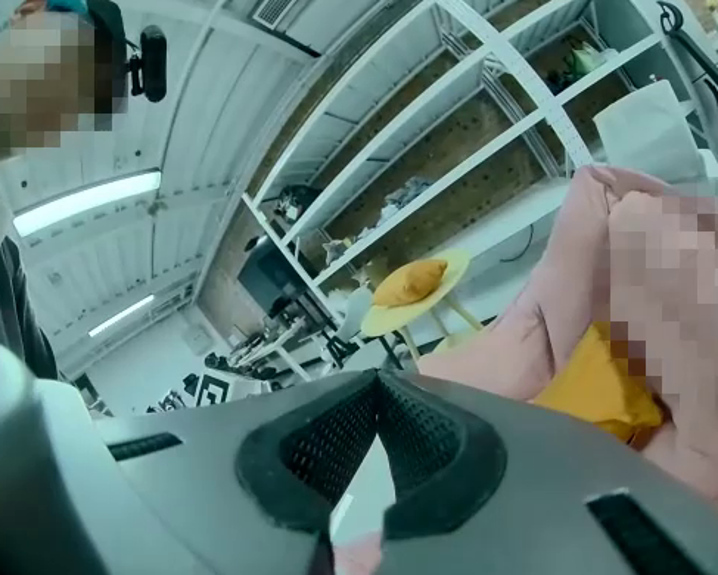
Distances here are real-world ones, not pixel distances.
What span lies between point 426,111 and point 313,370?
11.372 feet

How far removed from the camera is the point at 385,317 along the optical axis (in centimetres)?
94.5

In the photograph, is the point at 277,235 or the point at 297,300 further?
the point at 297,300

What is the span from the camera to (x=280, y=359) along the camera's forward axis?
13.094 ft

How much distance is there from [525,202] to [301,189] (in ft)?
5.277

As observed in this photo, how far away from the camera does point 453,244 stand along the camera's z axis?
1.669 meters

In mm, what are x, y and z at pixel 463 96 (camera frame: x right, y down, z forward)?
(733, -1361, 1148)

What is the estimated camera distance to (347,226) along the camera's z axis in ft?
7.334

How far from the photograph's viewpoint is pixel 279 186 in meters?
1.777

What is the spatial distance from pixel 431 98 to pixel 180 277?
4.974 meters

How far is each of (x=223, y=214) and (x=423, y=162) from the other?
297.2 cm

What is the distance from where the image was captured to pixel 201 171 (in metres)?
2.226

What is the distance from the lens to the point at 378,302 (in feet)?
3.199

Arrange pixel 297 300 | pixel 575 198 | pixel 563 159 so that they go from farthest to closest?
pixel 297 300 > pixel 563 159 > pixel 575 198

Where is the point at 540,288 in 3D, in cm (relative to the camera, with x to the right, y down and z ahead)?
(39.0, 1.0, 39.4)

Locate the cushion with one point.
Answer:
(599, 379)

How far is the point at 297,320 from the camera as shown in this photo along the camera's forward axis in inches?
123.29

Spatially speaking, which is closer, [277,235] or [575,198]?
[575,198]
